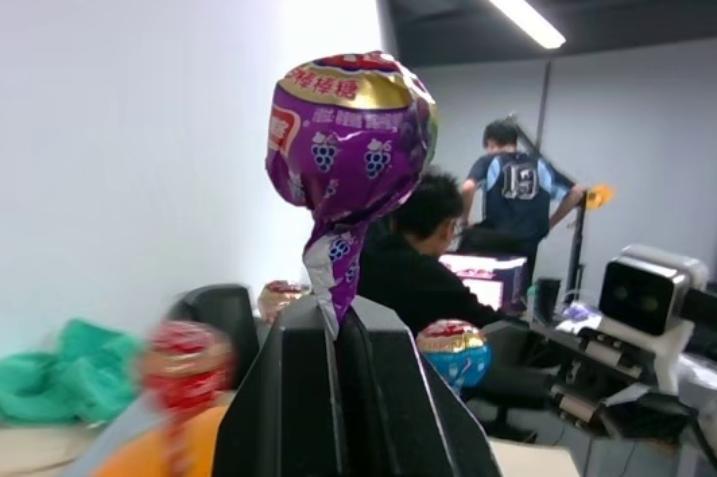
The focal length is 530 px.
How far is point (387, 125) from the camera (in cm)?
8.0
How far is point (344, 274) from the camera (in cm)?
8.7
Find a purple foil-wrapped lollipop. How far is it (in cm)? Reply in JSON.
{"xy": [353, 116], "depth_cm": 8.0}
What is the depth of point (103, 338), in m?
0.797
